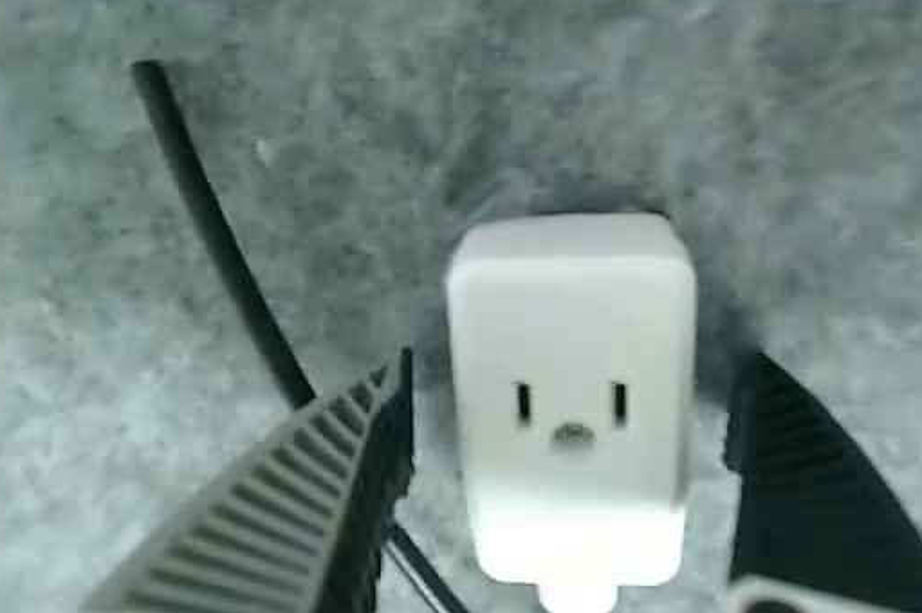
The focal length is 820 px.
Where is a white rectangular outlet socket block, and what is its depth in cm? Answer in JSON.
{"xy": [571, 307], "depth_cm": 11.4}
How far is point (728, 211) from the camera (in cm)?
12.6
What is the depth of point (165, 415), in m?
0.153
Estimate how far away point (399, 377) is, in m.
0.121
